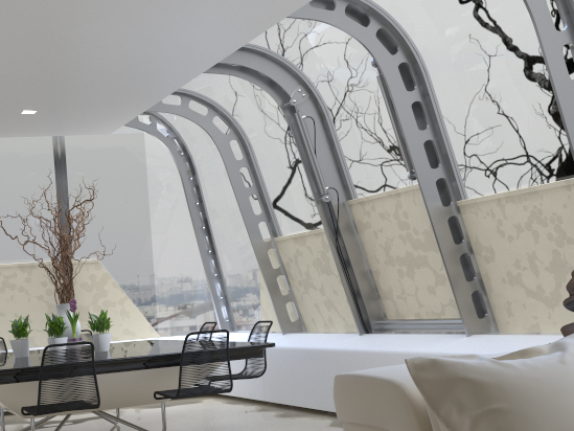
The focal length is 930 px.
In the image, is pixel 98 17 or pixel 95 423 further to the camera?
pixel 95 423

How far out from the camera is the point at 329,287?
354 inches

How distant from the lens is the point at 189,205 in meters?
10.9

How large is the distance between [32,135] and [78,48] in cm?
314

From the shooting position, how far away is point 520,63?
607cm

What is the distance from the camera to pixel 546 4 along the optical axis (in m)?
5.50

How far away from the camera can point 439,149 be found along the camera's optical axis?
6.96m

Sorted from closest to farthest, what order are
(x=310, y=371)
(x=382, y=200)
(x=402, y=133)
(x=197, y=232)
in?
(x=402, y=133)
(x=382, y=200)
(x=310, y=371)
(x=197, y=232)

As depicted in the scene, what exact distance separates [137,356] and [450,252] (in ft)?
8.00

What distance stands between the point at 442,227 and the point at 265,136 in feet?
9.46

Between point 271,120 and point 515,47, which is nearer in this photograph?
point 515,47

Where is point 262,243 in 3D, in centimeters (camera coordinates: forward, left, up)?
(963, 25, -29)

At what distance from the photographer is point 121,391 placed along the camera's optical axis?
7215mm

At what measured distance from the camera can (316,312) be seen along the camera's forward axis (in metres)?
9.38

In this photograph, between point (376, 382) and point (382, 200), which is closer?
point (376, 382)

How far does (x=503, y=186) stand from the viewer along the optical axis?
6.55 metres

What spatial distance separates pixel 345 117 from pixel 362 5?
1379mm

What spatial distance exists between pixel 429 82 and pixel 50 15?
2764 millimetres

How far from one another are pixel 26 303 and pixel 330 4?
19.2 ft

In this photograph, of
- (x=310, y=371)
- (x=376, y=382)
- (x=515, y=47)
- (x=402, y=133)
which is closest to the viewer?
(x=376, y=382)

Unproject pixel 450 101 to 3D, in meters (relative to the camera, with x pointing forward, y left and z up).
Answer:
(6.77, -1.18, 0.81)

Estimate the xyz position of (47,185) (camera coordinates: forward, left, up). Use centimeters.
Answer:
(1069, 275, 34)

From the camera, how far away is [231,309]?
11.4m
